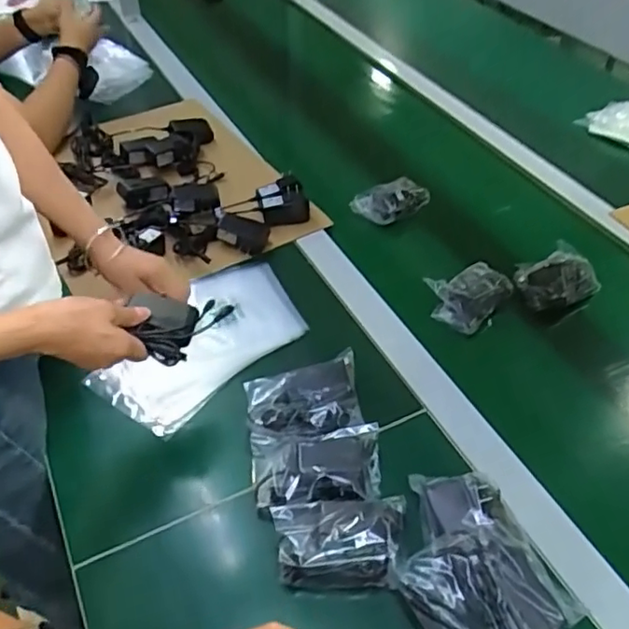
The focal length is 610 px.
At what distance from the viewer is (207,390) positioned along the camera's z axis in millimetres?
723

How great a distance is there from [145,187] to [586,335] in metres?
0.882

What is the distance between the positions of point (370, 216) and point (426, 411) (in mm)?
381

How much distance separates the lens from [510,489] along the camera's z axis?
642 millimetres

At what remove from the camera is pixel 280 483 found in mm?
610

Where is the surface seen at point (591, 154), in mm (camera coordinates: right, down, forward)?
(519, -300, 1137)

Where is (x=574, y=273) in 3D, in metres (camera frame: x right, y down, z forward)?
(0.353, -0.055, 0.824)

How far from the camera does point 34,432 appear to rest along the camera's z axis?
0.651 metres

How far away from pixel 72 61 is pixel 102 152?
20.0 centimetres

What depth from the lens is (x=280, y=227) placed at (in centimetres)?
92.1

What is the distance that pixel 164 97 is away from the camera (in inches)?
48.94

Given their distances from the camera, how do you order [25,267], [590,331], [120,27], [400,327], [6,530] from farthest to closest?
[120,27], [590,331], [400,327], [6,530], [25,267]

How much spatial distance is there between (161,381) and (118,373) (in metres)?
0.055

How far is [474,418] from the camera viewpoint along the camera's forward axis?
0.702 m

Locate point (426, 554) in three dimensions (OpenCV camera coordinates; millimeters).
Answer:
(100, 213, 537)

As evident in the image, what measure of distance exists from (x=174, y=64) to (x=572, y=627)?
5.175 ft

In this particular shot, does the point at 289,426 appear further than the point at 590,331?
No

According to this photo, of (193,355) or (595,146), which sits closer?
(193,355)

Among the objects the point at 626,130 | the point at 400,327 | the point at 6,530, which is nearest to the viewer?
the point at 6,530

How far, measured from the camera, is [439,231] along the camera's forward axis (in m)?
1.012

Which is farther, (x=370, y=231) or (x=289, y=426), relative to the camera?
(x=370, y=231)

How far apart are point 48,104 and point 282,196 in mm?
613

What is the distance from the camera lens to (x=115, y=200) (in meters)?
1.008
